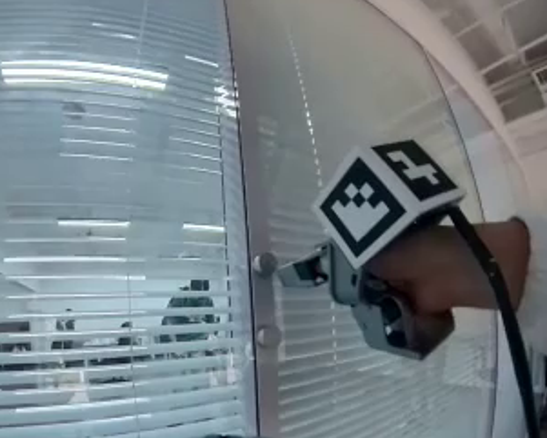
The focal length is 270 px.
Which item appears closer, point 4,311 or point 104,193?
point 4,311

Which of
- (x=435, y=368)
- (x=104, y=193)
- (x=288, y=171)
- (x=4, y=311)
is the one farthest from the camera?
(x=435, y=368)

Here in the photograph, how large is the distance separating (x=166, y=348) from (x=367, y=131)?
0.599m

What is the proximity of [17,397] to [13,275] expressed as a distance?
0.129 meters

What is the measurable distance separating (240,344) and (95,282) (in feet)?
0.621

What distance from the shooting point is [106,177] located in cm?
29.8

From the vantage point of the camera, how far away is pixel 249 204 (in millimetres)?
390

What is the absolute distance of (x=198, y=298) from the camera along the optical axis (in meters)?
0.305

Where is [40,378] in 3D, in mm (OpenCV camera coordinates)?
(-233, 146, 180)

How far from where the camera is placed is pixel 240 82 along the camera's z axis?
0.470 m

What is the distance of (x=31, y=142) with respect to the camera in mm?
263

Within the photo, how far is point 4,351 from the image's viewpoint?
0.558 feet

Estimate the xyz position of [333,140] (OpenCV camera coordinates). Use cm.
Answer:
(11.4, -15.1, 54.8)

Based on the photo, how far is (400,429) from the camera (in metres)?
0.424

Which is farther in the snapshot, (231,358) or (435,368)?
(435,368)

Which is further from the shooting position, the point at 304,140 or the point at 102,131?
the point at 304,140

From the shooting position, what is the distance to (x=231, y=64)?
18.83 inches

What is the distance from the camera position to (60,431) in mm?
166

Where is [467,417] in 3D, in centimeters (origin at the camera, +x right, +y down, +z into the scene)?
(60.7, 52.0, 59.7)

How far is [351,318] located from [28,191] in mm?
486

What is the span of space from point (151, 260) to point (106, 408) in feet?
0.573

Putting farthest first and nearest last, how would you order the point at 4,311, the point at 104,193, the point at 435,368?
the point at 435,368 > the point at 104,193 > the point at 4,311

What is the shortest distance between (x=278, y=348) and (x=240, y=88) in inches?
16.33
